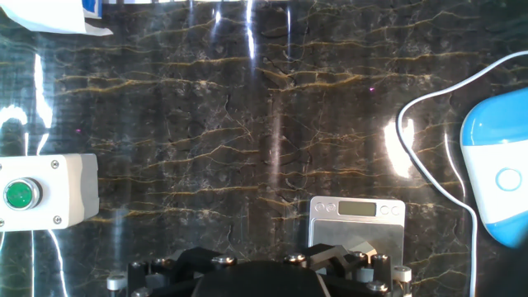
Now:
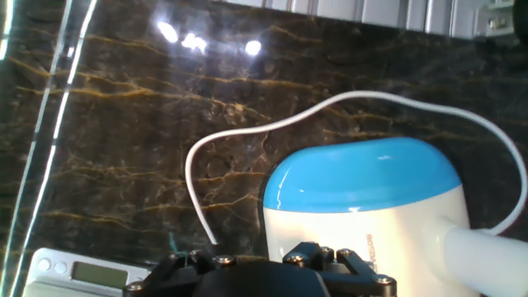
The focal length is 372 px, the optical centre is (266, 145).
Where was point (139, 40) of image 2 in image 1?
[347, 39]
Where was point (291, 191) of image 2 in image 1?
[484, 131]
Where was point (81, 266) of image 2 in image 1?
[343, 204]
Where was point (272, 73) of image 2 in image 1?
[447, 47]
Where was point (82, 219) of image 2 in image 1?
[332, 173]
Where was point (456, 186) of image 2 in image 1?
out of view
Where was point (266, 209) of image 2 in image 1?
[464, 147]
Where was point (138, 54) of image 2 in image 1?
[348, 50]
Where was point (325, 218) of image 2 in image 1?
[513, 145]
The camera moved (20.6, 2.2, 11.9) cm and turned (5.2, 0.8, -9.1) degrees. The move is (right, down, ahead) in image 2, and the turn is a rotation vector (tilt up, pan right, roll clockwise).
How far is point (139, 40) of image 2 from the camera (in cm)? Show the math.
Match in image 1: (347, 39)
Lens distortion: small
Without the rotation = (347, 39) rotated by (-5.2, -0.8, 9.1) degrees = (353, 88)
Parallax in x = 353 − 139 = 214 px
Pixels from centre = 353 − 266 = 87 px
Depth = (focal length × move right − pixels from centre × move ahead) ÷ parallax = (372 × 20.6 − 87 × 11.9) ÷ 214 = (7663.2 − 1035.3) ÷ 214 = 6627.9 ÷ 214 = 31.0 cm
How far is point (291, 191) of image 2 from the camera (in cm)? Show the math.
Match in image 1: (484, 131)
Lens distortion: small
Without the rotation = (484, 131) rotated by (-5.2, -0.8, 9.1) degrees = (475, 199)
Parallax in x = 475 − 291 = 184 px
Pixels from centre = 475 − 266 = 209 px
Depth = (focal length × move right − pixels from centre × move ahead) ÷ parallax = (372 × 20.6 − 209 × 11.9) ÷ 184 = (7663.2 − 2487.1) ÷ 184 = 5176.1 ÷ 184 = 28.1 cm
